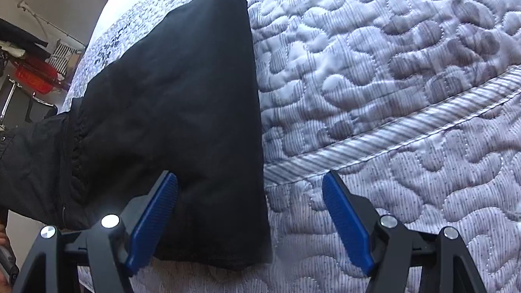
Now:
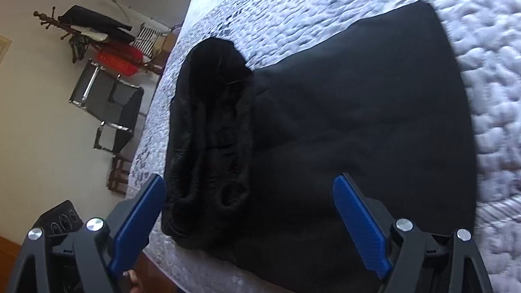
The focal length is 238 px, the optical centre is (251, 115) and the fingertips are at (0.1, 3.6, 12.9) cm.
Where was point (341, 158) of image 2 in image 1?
[133, 117]
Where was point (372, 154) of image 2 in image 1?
[150, 109]
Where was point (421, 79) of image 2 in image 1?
[193, 44]
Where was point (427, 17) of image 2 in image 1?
out of view
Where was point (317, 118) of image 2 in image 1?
[126, 91]
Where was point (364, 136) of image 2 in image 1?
[148, 96]
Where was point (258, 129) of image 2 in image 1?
[95, 111]
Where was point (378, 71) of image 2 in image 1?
[167, 46]
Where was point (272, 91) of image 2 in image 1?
[110, 78]
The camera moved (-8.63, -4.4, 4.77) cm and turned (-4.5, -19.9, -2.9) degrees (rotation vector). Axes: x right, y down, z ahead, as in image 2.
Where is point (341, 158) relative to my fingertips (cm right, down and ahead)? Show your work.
Match in image 1: (133, 117)
Lens distortion: too large to triangulate
Depth ≈ 14.4 cm
Right of the camera ≈ 5.8 cm
Down from the camera ≈ 2.8 cm
From the fingertips = (right, down, depth) − fingertips = (5.8, 2.8, 14.4) − (0.1, 3.6, 12.9) = (5.7, -0.8, 1.5) cm
Between the fingers? no
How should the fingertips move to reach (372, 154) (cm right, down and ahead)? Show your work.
Match in image 1: (150, 109)
Lens distortion: too large to triangulate
Depth ≈ 13.0 cm
Right of the camera ≈ 7.3 cm
Down from the camera ≈ 2.4 cm
From the fingertips = (right, down, depth) − fingertips = (7.3, 2.4, 13.0) − (0.1, 3.6, 12.9) = (7.2, -1.2, 0.1) cm
Between the fingers? no
